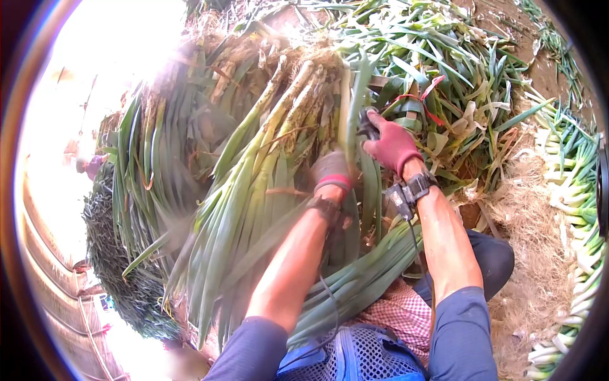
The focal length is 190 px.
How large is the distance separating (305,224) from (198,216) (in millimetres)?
226

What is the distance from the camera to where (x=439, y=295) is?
21.8cm

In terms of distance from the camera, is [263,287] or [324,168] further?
[324,168]

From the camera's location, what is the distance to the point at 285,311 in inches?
9.16

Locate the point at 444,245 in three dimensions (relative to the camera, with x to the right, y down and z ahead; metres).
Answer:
(0.181, 0.075, 0.228)

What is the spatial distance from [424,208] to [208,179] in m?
0.46

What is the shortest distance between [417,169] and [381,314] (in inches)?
12.57

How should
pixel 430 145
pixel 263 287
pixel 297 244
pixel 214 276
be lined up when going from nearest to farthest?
pixel 263 287
pixel 297 244
pixel 214 276
pixel 430 145

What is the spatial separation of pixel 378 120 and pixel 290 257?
293mm

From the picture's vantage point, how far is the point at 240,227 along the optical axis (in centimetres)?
35.3

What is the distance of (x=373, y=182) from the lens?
17.83 inches

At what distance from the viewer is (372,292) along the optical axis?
38.9 cm

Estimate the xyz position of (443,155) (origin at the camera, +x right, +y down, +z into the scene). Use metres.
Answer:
(0.465, -0.141, 0.597)

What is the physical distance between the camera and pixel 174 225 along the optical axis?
0.39 m

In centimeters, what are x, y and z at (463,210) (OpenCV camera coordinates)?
(59.8, 6.9, 63.1)

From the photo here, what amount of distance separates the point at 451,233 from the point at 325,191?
8.67 inches

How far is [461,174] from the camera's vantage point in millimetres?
624

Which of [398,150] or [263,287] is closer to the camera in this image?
[263,287]

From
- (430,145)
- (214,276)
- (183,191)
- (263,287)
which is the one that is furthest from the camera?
(430,145)

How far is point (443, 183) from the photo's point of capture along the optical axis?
0.64 m

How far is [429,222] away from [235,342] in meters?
0.32

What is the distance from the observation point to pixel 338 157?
381mm

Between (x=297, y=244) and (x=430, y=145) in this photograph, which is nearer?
(x=297, y=244)
